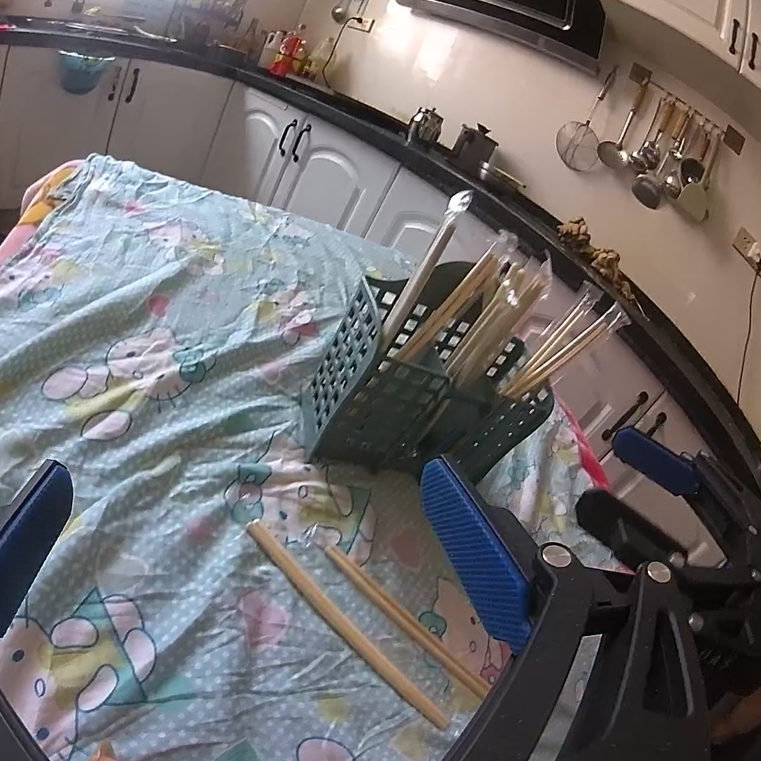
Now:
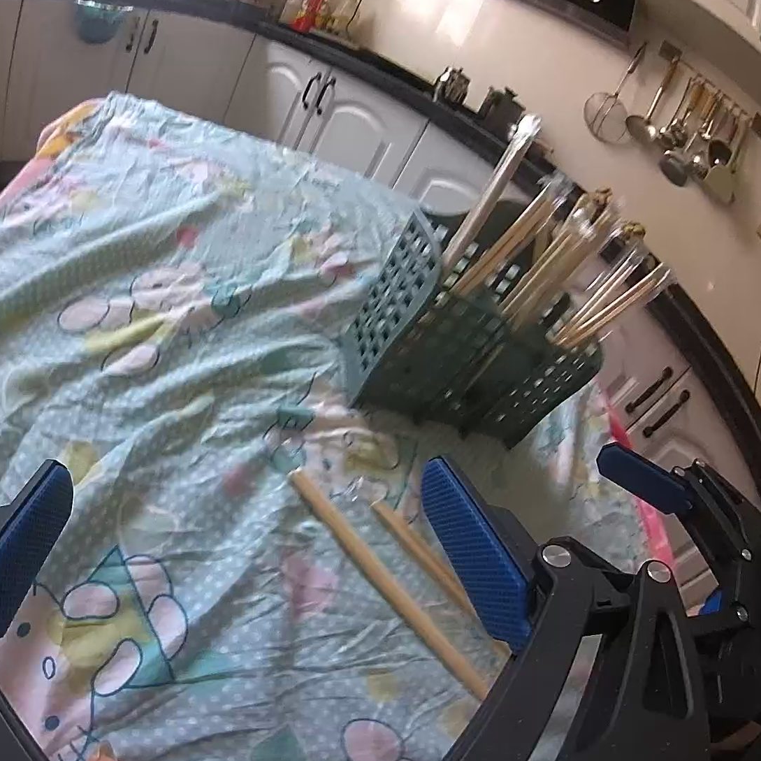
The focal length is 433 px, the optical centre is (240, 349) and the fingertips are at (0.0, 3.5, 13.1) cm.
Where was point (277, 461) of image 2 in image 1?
[236, 513]
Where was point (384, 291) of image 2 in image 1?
[336, 355]
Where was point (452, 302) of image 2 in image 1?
[394, 366]
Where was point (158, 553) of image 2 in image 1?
[131, 593]
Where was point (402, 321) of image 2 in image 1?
[349, 385]
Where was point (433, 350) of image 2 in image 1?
[381, 409]
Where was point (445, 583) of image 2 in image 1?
[396, 618]
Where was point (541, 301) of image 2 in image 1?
[483, 358]
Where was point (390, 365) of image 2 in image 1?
[341, 424]
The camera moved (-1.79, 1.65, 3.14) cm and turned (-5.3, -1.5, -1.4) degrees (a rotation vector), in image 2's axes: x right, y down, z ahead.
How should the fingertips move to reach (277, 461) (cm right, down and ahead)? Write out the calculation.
Match in image 1: (236, 513)
Lens distortion: small
Corrected for the turn = (236, 513) rotated by (5.3, 1.5, 1.4) degrees = (244, 469)
Shift in x = 244 - 277 = -33 px
Pixels from centre = 244 - 240 = 4 px
Depth = (focal length × move right - pixels from centre × move ahead) / shift = (433 × (-1.79) - 4 × 3.14) / (-33) = (-775.07 - 12.56) / (-33) = -787.63 / (-33) = 23.9 cm
Right of the camera = (x - centre x) × depth / focal length = (277 - 240) × 23.9 / 433 = 2.0 cm
Down from the camera = (y - centre y) × depth / focal length = (461 - 349) × 23.9 / 433 = 6.2 cm
From the fingertips = (right, down, depth) - fingertips = (2.0, 6.2, 23.9) - (0.0, 3.5, 13.1) = (2.0, 2.7, 10.8) cm
Is that point where the fingertips would close? no
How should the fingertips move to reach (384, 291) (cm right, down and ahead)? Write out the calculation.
Match in image 1: (336, 355)
Lens distortion: too large to triangulate
Depth ≈ 27.8 cm
Right of the camera ≈ 9.7 cm
Down from the camera ≈ -3.9 cm
From the fingertips = (right, down, depth) - fingertips = (9.7, -3.9, 27.8) - (0.0, 3.5, 13.1) = (9.7, -7.4, 14.7) cm
Is that point where the fingertips would close? no
